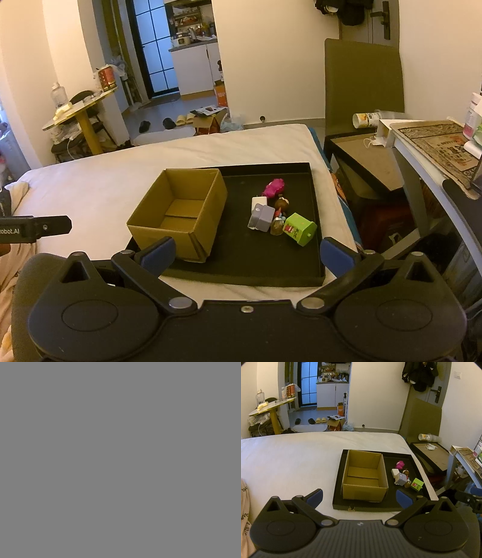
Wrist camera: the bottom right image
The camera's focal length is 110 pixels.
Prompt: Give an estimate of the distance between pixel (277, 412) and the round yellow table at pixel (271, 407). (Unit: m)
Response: Looks like 0.895m.

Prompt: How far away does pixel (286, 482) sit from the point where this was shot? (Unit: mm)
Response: Close to 441mm.

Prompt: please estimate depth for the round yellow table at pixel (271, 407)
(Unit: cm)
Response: 64.5cm.

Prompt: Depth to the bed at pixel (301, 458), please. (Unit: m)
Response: Roughly 0.569m from the viewpoint.

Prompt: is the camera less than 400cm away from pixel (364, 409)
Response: Yes.

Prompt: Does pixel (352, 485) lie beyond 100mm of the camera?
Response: Yes.

